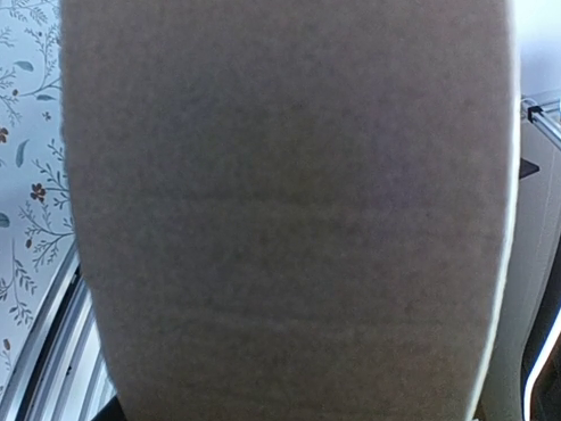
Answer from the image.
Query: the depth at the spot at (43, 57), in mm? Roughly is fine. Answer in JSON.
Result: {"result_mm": 325}
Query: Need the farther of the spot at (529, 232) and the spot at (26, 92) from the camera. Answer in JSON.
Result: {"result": "spot at (529, 232)"}
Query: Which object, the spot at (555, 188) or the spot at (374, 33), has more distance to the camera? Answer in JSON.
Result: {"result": "spot at (555, 188)"}
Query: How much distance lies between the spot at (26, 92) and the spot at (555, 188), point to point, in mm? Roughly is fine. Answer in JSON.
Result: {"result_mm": 3107}
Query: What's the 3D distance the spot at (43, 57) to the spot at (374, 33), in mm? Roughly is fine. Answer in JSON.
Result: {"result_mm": 405}
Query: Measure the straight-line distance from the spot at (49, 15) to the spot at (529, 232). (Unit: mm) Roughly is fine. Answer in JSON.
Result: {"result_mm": 3220}
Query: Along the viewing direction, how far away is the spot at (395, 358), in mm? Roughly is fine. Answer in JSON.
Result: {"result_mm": 49}
